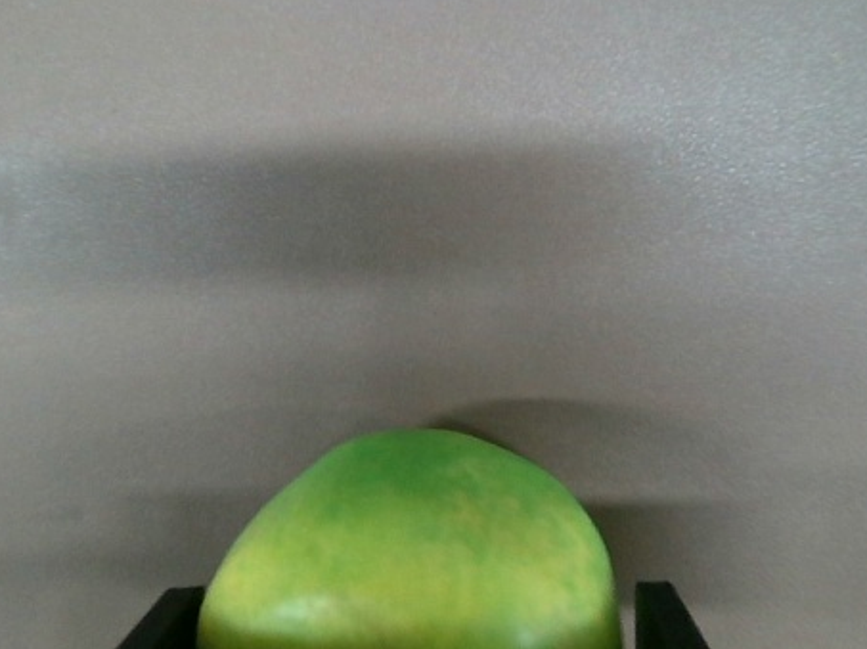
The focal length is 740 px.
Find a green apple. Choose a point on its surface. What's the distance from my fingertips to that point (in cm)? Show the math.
Where the fingertips would meet: pixel (422, 600), depth ≈ 16.4 cm
Green apple: pixel (410, 623), depth ≈ 11.4 cm
Ahead = object depth − fingertip depth = 11.4 − 16.4 = -5.0 cm
Right of the fingertips ≈ 0.1 cm
Down from the fingertips ≈ -1.5 cm
Straight-line distance = √(ahead² + right² + down²) = √((-5.0)² + 0.1² + (-1.5)²) = 5.2 cm
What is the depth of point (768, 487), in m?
0.173
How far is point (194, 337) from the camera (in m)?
0.181
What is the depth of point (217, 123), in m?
0.170
